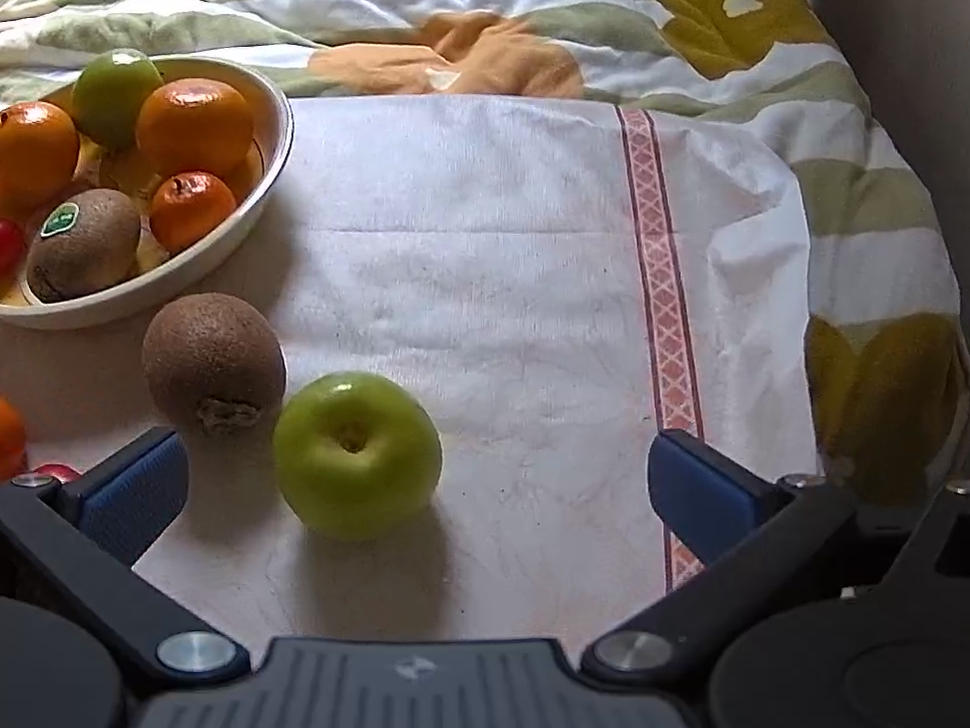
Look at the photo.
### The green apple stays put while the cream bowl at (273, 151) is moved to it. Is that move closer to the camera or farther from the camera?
closer

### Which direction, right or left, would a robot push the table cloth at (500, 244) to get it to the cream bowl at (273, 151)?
left

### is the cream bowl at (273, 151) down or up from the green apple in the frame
up

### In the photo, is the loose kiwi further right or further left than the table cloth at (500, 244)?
left

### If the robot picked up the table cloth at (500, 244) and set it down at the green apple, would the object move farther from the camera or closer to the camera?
closer

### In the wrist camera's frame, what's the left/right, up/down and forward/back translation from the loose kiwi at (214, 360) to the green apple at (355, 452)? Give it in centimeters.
5.0 to the right, 2.2 down and 3.2 back

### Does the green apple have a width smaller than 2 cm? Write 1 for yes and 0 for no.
0

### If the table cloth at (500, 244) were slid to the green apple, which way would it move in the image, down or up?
down

